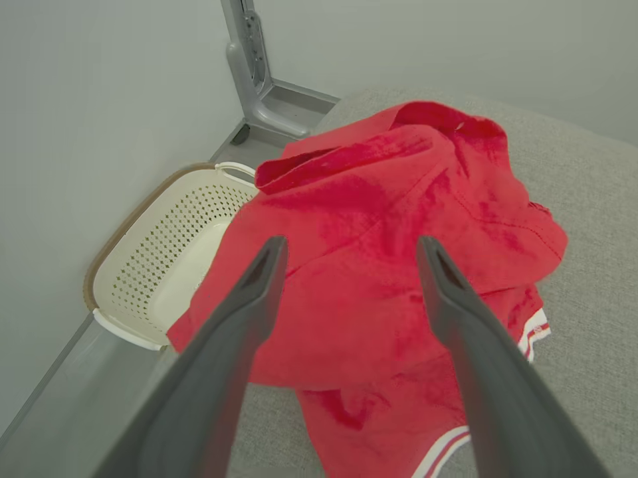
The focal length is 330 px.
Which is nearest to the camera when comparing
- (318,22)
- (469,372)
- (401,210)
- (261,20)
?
(469,372)

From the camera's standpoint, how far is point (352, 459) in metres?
0.166

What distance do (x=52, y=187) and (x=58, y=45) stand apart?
16.2 centimetres

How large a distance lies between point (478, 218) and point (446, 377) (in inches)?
3.51

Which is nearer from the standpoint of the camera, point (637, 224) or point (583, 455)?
point (583, 455)

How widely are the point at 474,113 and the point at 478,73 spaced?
32.9 centimetres

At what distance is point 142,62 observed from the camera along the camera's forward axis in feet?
1.444

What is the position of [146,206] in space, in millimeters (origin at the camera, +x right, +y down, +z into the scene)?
(-272, -52, 519)

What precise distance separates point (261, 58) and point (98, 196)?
0.486 metres

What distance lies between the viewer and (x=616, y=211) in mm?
255

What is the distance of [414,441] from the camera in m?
0.171

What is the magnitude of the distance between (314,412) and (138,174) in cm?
48.3

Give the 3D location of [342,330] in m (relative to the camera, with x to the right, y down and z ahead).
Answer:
(0.011, 0.043, 0.151)

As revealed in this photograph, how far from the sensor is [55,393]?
1.608ft

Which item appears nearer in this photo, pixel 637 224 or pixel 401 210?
pixel 401 210

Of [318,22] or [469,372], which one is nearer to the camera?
[469,372]

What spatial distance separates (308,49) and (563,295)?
0.689 m

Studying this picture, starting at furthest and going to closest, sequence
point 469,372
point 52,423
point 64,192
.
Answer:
point 52,423 > point 64,192 > point 469,372

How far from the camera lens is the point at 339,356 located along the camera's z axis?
147mm

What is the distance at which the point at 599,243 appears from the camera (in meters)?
0.240

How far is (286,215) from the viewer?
0.639 ft

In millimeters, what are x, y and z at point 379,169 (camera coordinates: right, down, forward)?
(34, -40, 182)

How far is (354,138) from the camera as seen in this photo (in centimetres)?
21.0
